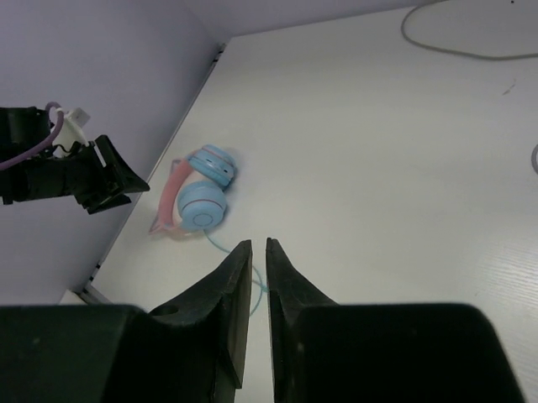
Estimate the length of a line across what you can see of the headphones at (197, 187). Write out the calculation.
Physical span ≈ 15.3 cm
Edge pixels: (184, 230), (212, 145)
Span in the image = √((212 - 184)² + (230 - 145)²) = 89 px
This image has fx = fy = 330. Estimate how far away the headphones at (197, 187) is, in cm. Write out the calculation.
Depth = focal length × physical span / span in the image = 330 × 15.3 / 89 = 56.7 cm
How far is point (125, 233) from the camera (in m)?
0.726
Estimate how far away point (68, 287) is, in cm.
74.6
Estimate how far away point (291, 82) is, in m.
0.654
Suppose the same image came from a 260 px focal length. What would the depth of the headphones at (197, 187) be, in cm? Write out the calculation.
Depth = focal length × physical span / span in the image = 260 × 15.3 / 89 = 44.7 cm
